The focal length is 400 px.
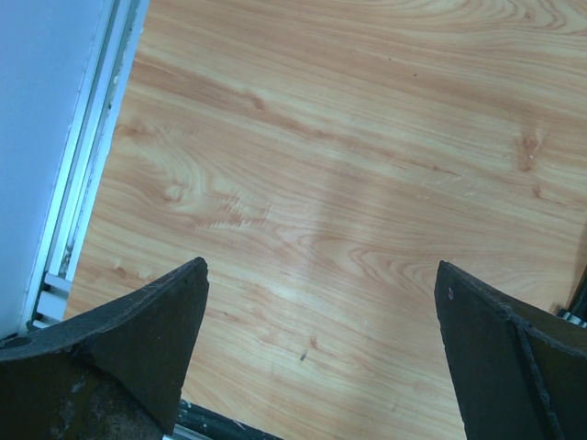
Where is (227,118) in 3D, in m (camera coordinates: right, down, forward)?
(-0.053, -0.082, 0.326)

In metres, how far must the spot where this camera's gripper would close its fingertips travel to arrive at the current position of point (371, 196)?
0.169

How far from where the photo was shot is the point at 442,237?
296 mm

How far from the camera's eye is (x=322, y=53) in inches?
12.15

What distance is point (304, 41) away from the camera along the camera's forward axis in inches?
12.25

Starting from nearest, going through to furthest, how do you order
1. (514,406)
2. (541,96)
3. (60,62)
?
(514,406)
(541,96)
(60,62)

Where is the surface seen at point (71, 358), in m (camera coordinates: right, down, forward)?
(-0.038, 0.024, 0.071)

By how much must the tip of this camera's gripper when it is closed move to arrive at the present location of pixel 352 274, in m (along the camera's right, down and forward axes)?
(0.037, 0.024, 0.162)

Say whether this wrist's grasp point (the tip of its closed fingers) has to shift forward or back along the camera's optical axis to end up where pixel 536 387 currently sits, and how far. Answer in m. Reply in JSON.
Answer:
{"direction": "back", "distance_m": 0.073}

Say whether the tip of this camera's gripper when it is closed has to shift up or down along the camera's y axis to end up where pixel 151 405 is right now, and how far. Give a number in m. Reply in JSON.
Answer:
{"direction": "down", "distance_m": 0.029}

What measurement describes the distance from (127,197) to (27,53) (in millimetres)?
135

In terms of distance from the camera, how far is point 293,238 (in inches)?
12.58

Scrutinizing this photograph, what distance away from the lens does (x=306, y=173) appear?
0.315 m

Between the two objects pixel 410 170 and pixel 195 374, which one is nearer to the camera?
pixel 410 170

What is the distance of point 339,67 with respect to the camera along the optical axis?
0.306 metres

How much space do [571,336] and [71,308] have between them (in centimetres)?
38.5

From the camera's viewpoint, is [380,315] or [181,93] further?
[181,93]

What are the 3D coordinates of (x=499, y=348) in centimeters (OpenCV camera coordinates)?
(5.0, 3.1, 9.2)

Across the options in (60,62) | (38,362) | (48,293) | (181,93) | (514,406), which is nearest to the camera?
(38,362)

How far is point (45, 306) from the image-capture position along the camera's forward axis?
0.390 m

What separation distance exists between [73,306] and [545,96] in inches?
16.63

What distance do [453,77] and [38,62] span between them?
335 millimetres

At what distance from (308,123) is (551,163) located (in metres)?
0.185

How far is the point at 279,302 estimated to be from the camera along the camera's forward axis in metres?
0.324

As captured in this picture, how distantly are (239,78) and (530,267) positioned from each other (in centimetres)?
26.9

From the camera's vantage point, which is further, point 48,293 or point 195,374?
point 48,293

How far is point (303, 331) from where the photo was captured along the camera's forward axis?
32.1 centimetres
